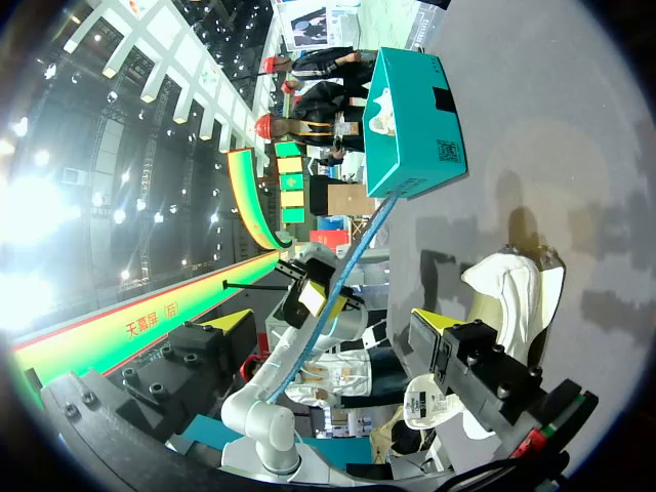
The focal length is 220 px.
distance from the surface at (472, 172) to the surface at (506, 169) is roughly 0.10 meters
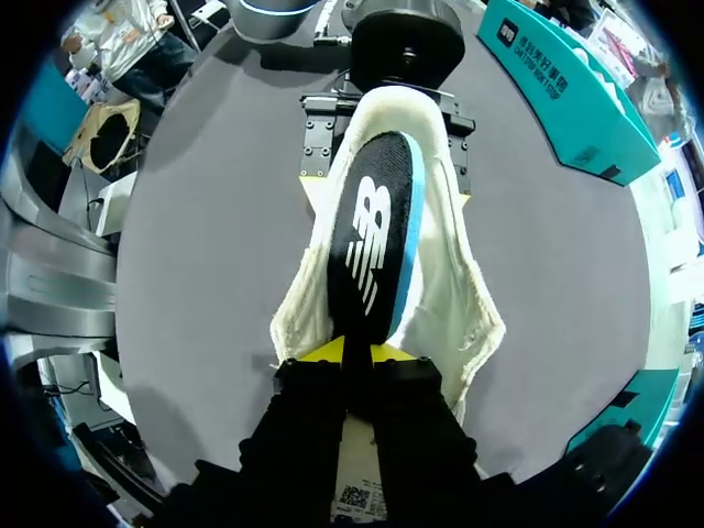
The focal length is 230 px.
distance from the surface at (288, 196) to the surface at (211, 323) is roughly 0.14 meters
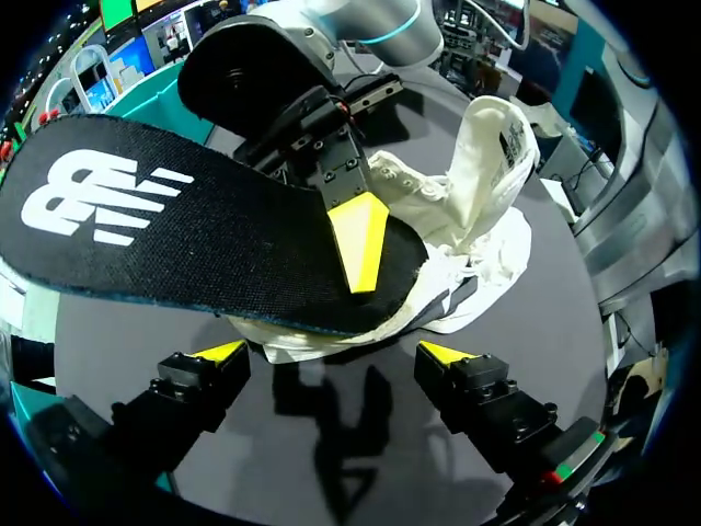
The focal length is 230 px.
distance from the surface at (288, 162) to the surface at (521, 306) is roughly 0.26 meters
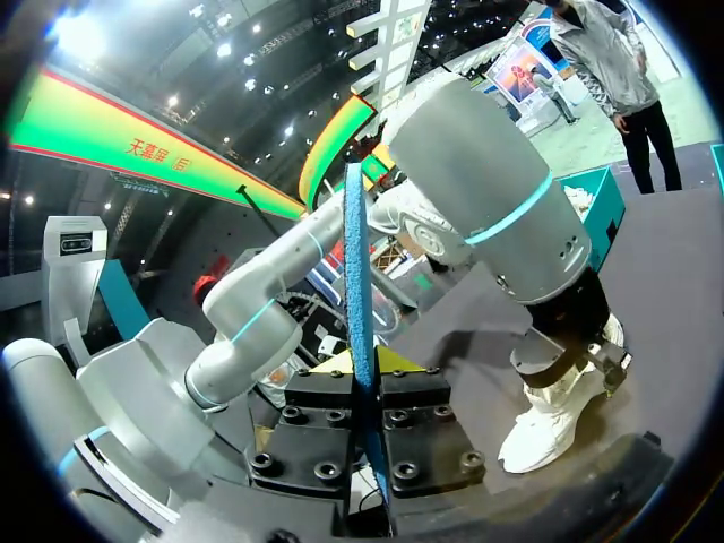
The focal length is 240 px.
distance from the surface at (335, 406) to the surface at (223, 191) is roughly 7.19 meters
